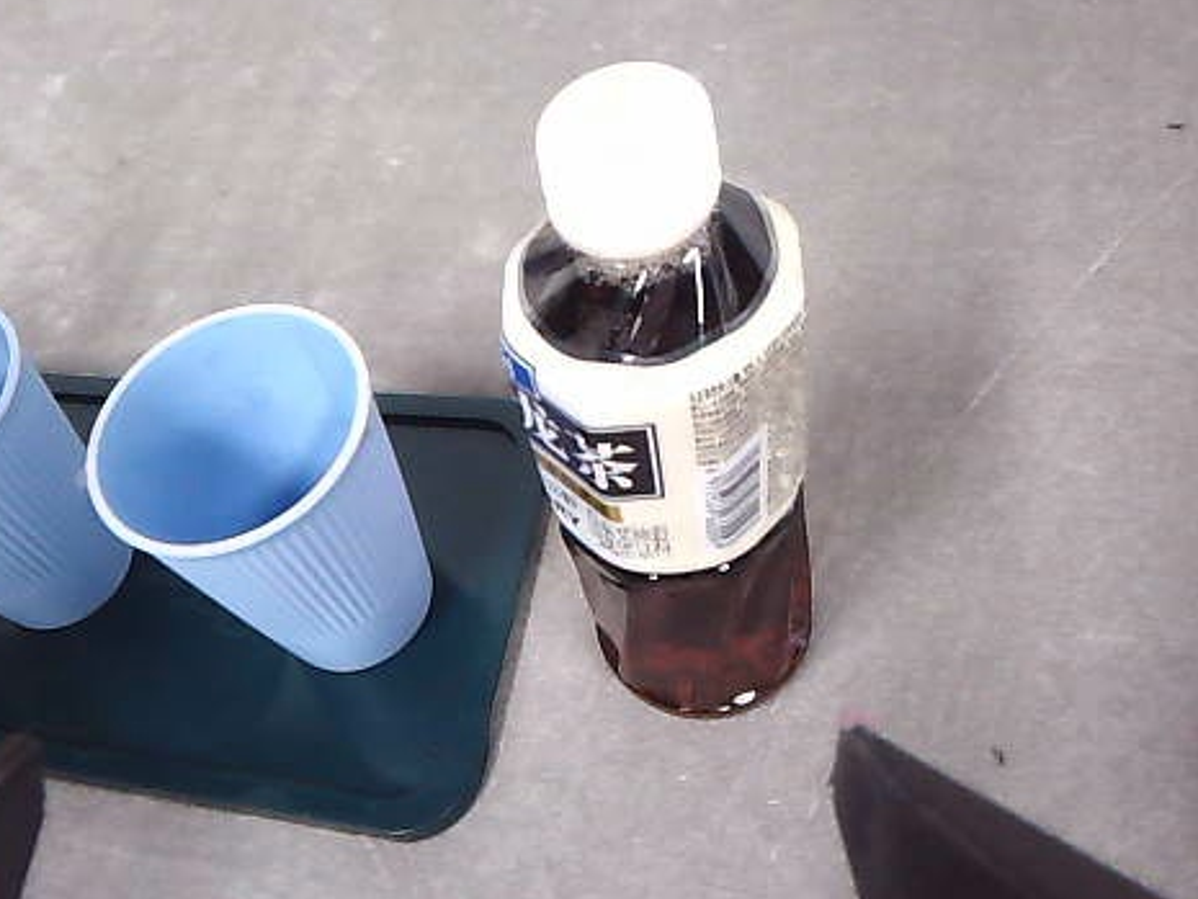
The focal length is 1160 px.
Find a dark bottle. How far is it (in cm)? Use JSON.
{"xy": [663, 431], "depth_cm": 22.4}
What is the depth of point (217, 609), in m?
0.41
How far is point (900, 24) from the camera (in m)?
0.48
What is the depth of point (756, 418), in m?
0.23
